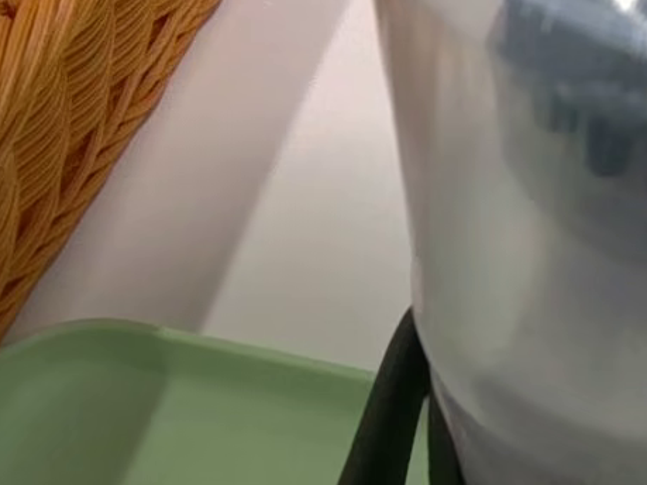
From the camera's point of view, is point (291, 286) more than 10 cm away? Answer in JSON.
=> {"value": true}
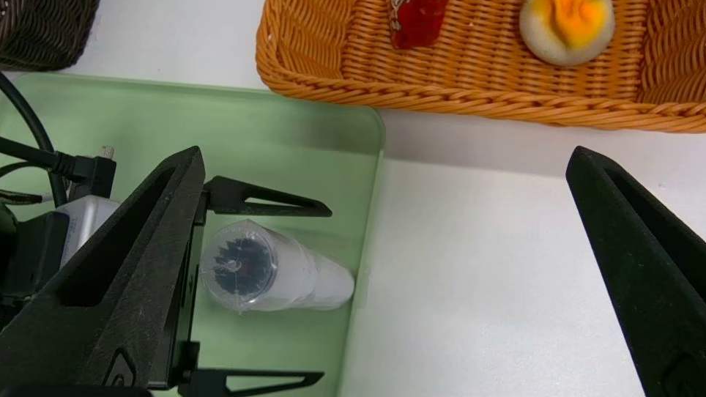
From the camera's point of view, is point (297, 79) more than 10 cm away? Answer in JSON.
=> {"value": true}
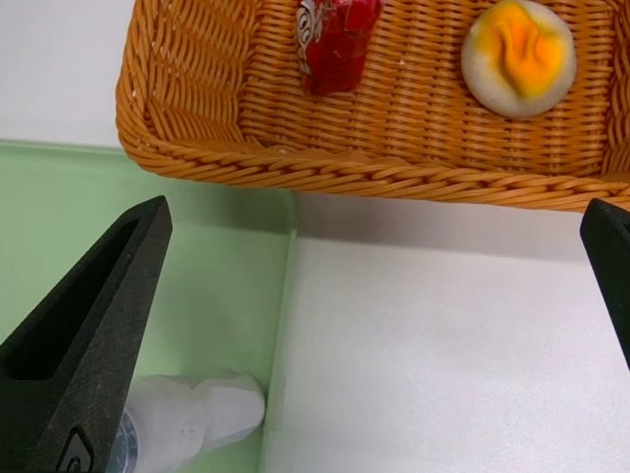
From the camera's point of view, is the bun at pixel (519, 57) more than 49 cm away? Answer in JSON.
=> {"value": false}
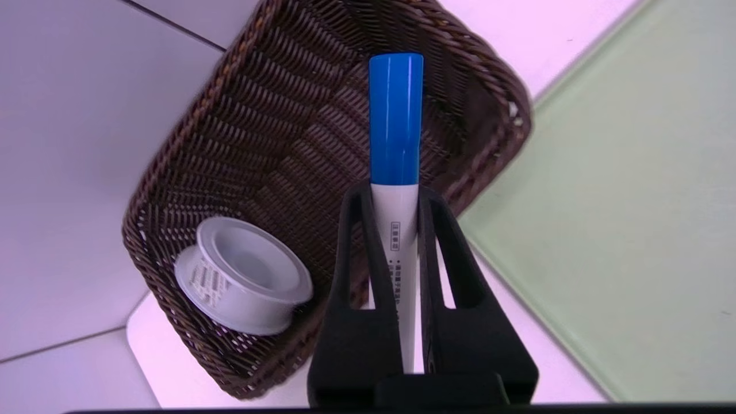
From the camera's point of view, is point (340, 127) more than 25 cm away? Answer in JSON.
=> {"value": true}
